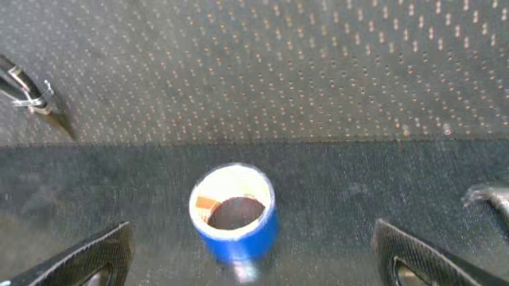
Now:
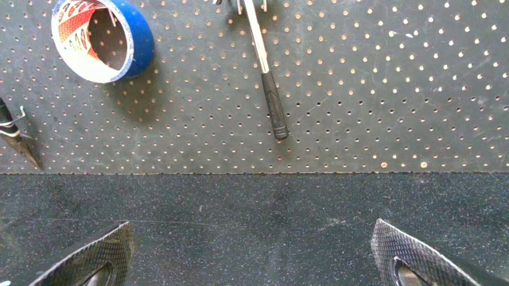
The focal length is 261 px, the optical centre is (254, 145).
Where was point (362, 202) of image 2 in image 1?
[383, 171]
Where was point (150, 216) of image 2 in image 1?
[182, 186]
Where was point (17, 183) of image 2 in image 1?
[55, 153]
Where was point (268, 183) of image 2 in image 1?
[291, 152]
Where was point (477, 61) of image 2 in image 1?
out of view
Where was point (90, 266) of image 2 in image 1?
on the gripper
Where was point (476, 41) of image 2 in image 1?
out of view
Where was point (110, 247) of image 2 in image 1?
on the gripper
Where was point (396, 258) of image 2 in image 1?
on the gripper
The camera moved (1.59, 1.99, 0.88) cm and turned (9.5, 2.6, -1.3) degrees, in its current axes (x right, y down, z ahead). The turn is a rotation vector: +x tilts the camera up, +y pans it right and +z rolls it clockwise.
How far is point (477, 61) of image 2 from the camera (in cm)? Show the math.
Match in image 1: out of view, so can't triangulate
Depth by eye ≈ 27.7 cm
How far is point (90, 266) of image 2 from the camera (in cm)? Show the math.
Match in image 1: it moves with the camera, so can't triangulate
Depth by eye ≈ 6.9 cm
